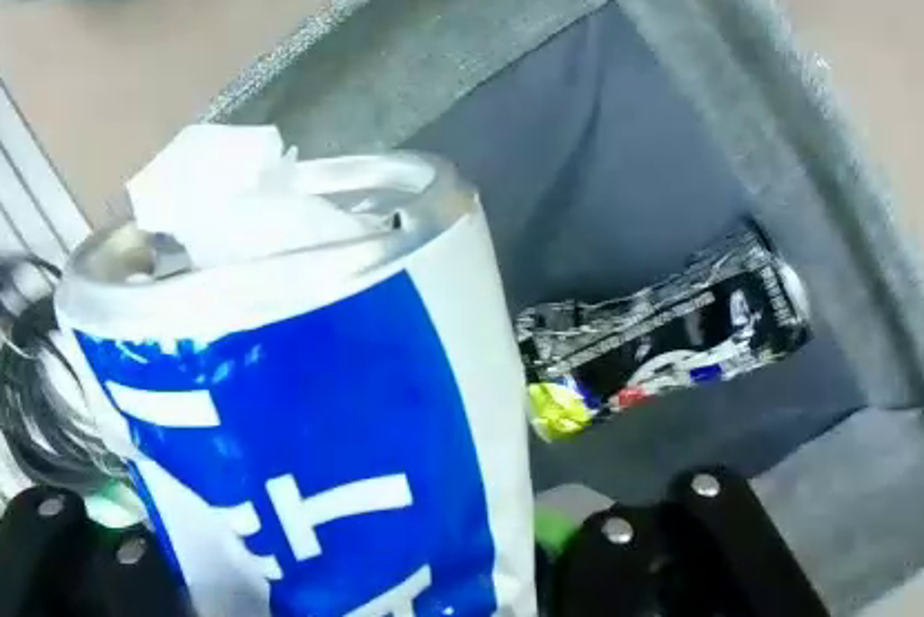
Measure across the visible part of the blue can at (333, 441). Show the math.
True size ≈ 4.8 cm
Opposite edges: (145, 503), (522, 380)
Size in pixels = √((522 - 145)² + (503 - 380)²) = 397 px
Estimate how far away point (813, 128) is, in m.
0.24
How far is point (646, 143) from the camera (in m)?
0.30
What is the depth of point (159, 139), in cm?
36.3
